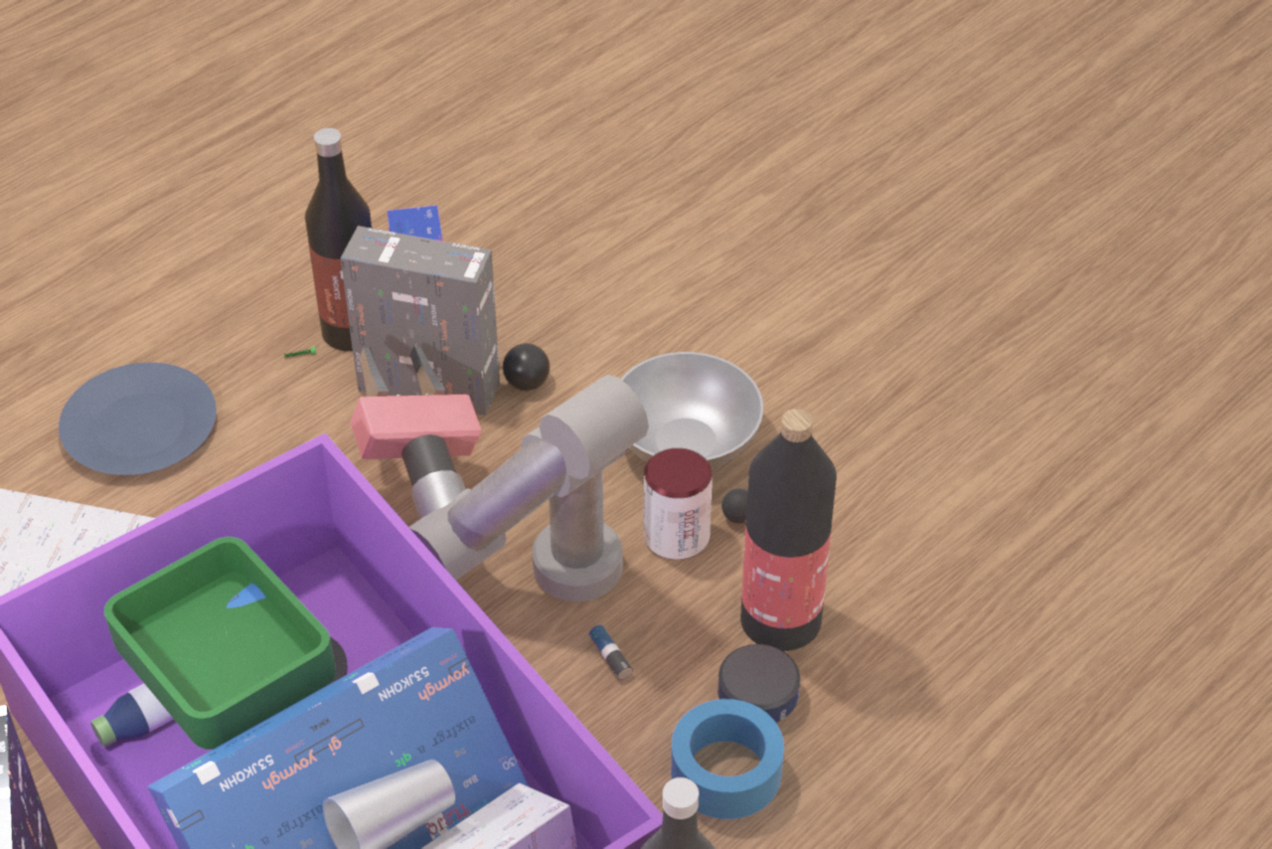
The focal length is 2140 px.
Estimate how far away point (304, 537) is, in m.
2.331
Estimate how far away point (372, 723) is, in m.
2.024
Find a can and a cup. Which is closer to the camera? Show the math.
Can: pixel (677, 503), depth ≈ 229.4 cm
Cup: pixel (388, 806), depth ≈ 196.5 cm
Comparison: 196.5 < 229.4
Answer: cup
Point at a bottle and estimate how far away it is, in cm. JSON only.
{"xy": [333, 236], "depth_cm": 245.8}
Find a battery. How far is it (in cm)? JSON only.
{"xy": [610, 652], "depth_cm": 225.6}
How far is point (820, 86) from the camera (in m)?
2.954
